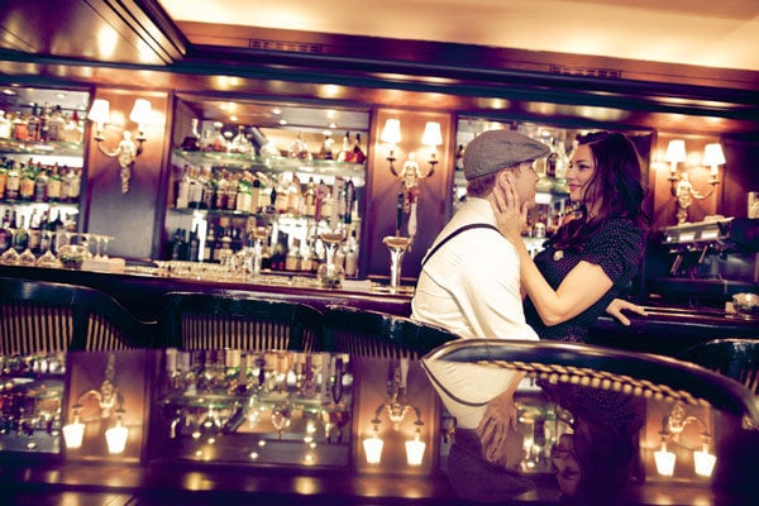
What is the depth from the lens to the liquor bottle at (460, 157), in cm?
509.2
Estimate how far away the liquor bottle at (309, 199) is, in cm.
510.0
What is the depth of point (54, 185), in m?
5.020
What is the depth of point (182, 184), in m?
4.984
